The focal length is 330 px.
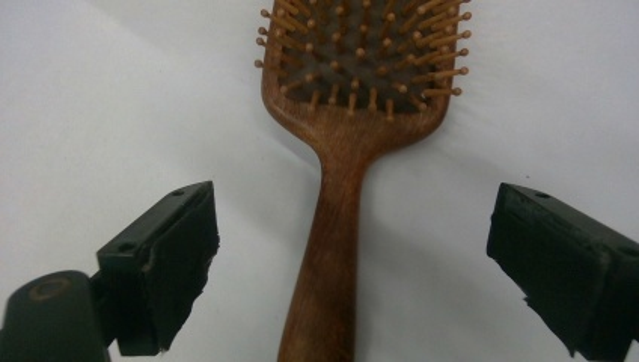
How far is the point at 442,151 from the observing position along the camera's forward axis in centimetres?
14.8

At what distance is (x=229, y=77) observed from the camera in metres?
0.156

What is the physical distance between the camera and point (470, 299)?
139 mm

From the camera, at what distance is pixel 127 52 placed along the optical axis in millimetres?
160

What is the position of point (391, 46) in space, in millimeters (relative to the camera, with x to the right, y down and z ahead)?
(29, -54, 132)

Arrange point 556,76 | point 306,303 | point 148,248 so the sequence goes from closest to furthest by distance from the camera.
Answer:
point 148,248 < point 306,303 < point 556,76

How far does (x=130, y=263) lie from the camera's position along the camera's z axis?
59 mm

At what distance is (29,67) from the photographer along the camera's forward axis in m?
0.162

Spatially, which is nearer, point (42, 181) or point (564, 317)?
point (564, 317)

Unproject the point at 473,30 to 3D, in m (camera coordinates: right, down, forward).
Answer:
(0.074, -0.071, 0.155)

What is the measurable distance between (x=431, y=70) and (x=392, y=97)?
20 mm

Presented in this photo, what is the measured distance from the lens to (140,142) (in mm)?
154

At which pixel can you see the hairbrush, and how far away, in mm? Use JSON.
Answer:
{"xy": [354, 151], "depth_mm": 134}

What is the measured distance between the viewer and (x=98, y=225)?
0.150 metres

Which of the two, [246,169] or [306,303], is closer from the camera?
[306,303]

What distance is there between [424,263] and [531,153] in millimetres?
69

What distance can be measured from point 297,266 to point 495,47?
13.6cm

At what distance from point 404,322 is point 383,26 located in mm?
122
